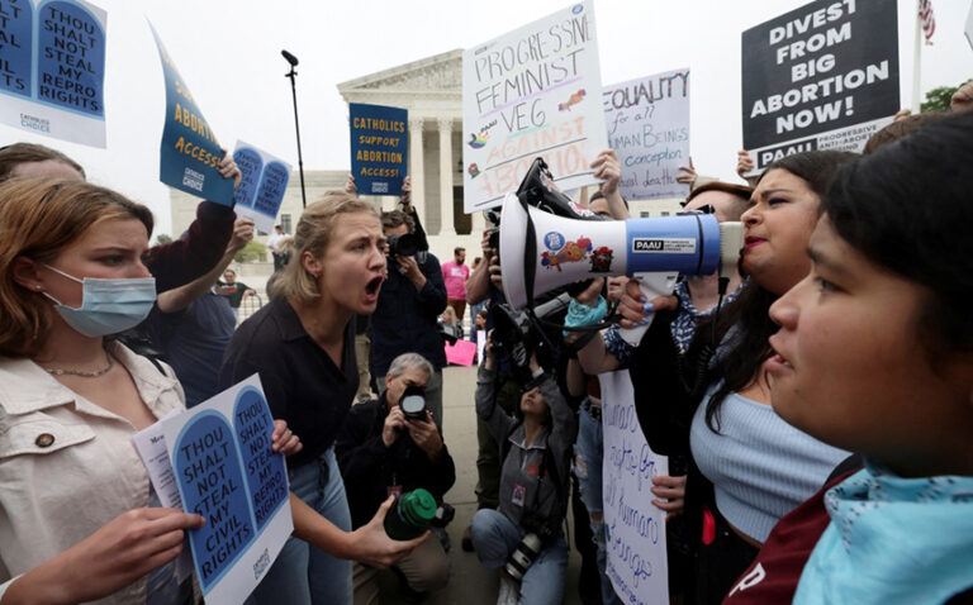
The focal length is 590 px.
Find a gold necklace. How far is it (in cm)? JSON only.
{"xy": [81, 372], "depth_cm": 81.9}
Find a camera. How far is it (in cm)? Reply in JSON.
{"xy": [522, 329], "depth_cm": 121.7}
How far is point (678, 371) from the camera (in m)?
0.981
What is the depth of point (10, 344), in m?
0.763
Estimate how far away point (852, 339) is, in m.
0.444
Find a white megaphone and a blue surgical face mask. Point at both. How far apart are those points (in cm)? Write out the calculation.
White megaphone: at (611, 249), depth ~ 84.4 cm
Blue surgical face mask: at (108, 304), depth ~ 81.1 cm
Gap in the image plane ~ 69.8 cm
Depth gap = 84.4 - 81.1 = 3.3 cm
Distance = sqrt(gap in the image plane**2 + depth gap**2) = sqrt(69.8**2 + 3.3**2) = 69.9 cm
